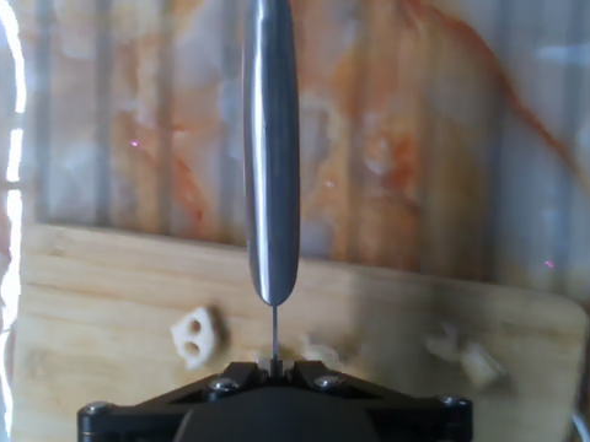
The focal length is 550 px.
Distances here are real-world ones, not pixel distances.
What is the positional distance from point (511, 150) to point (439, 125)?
0.044m

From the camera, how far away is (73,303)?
0.342m

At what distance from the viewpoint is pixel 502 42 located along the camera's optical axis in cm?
32.3

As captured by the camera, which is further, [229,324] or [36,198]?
[36,198]

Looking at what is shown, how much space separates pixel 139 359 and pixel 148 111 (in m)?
0.154

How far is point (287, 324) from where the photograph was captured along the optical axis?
1.087 ft

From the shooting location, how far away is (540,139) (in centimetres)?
32.5

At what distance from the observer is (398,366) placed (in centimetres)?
32.7

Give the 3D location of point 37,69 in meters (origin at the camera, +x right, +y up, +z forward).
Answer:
(-0.163, 0.096, 0.349)

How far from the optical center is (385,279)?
325mm

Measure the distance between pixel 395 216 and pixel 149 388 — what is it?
0.603 ft

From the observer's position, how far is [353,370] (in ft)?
1.083

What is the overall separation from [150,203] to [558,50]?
25.8cm

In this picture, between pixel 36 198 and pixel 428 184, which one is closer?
pixel 428 184

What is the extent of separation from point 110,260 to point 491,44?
260 millimetres

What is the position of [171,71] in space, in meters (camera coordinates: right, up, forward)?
(-0.076, 0.092, 0.342)

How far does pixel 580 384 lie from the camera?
1.099ft

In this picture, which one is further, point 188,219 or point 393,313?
point 188,219

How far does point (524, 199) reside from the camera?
0.329 m

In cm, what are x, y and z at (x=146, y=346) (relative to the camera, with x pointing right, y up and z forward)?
(-9.1, -7.7, 34.0)

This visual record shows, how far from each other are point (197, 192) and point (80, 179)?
3.00 inches
